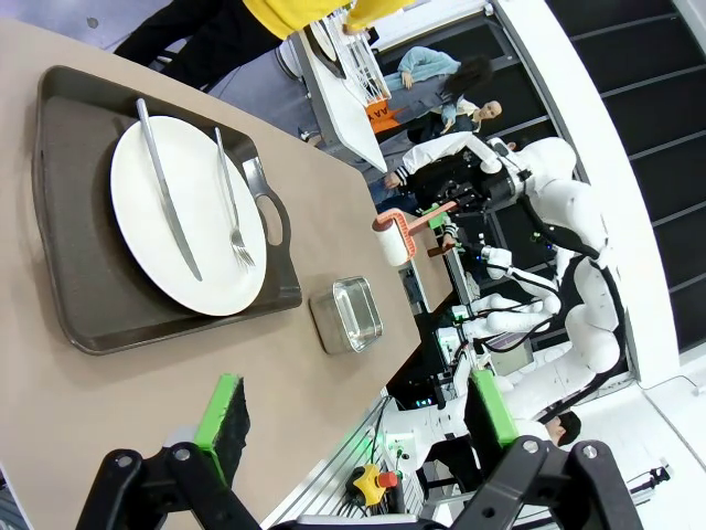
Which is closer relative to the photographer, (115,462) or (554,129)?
(115,462)

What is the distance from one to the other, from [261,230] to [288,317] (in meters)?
0.14

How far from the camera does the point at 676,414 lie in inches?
106.19

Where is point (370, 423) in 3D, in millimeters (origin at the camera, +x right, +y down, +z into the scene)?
(52, 419, 1053)

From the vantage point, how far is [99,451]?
0.844 ft

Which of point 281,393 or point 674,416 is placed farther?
point 674,416

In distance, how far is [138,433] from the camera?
0.30m

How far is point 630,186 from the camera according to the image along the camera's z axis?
3.64m

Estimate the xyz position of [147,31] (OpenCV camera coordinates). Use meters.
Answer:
(-0.716, -0.841, 1.101)

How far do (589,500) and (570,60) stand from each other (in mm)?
5153

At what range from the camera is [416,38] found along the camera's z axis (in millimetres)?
4580

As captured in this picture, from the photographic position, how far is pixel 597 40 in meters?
3.62

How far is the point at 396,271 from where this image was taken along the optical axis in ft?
4.13

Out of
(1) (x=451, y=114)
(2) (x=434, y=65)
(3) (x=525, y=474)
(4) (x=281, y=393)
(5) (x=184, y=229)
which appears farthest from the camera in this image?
(1) (x=451, y=114)

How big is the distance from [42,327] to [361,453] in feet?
2.83

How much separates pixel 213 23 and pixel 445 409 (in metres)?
1.32

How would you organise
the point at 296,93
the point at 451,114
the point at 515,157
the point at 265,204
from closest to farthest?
the point at 265,204 < the point at 515,157 < the point at 451,114 < the point at 296,93

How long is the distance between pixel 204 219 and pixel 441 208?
1.497 ft

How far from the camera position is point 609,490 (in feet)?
0.24

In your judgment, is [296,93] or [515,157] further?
[296,93]

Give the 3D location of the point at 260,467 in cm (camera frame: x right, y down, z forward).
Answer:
(-10.6, 23.0, 42.4)

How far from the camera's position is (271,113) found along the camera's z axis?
2916mm

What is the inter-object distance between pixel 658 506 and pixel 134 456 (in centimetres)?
317.9
